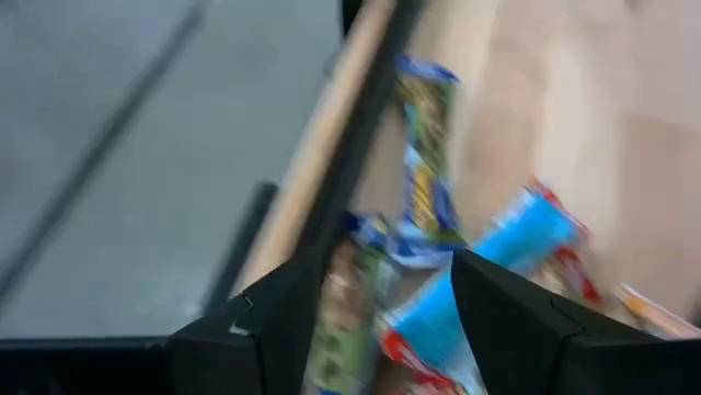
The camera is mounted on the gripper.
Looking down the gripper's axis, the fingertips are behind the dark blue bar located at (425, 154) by 8.6cm.
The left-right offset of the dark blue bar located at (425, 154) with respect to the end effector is 2.7cm to the right.
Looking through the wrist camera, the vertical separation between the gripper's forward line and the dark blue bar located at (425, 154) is 1.5cm up.
